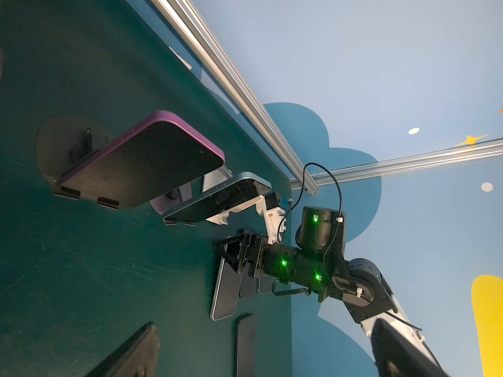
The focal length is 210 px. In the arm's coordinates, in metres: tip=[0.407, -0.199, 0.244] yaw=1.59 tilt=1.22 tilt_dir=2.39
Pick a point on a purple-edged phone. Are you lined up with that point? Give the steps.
Purple-edged phone: at (143, 163)
Where the gripper would land, going straight down: (40, 304)
Error right in the picture ≈ 0.003 m
Error up in the picture ≈ 0.105 m
Picture right, in the arm's axes = (cos(yaw), sin(yaw)) = (cos(1.59), sin(1.59)) = (-0.019, 1.000)
Picture up, in the arm's axes = (-sin(yaw), cos(yaw)) = (-1.000, -0.019)
Move = error right · picture right + error up · picture up = 0.003 · (-0.019, 1.000) + 0.105 · (-1.000, -0.019) = (-0.105, 0.001) m
Target = tip + move = (0.407, -0.199) + (-0.105, 0.001) = (0.302, -0.198) m
Length of the move = √((-0.105)² + 0.001²) = 0.105 m
Lined up (within 0.02 m)? 0.105 ≥ 0.02, so no
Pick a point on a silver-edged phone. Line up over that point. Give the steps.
Silver-edged phone: at (219, 199)
Where the gripper would land, going straight down: (40, 304)
Error right in the picture ≈ 0.109 m
Error up in the picture ≈ 0.108 m
Picture right, in the arm's axes = (cos(yaw), sin(yaw)) = (cos(1.59), sin(1.59)) = (-0.019, 1.000)
Picture up, in the arm's axes = (-sin(yaw), cos(yaw)) = (-1.000, -0.019)
Move = error right · picture right + error up · picture up = 0.109 · (-0.019, 1.000) + 0.108 · (-1.000, -0.019) = (-0.110, 0.107) m
Target = tip + move = (0.407, -0.199) + (-0.110, 0.107) = (0.297, -0.092) m
Length of the move = √((-0.110)² + 0.107²) = 0.153 m
Lined up to begin with (within 0.02 m)? 0.153 ≥ 0.02, so no
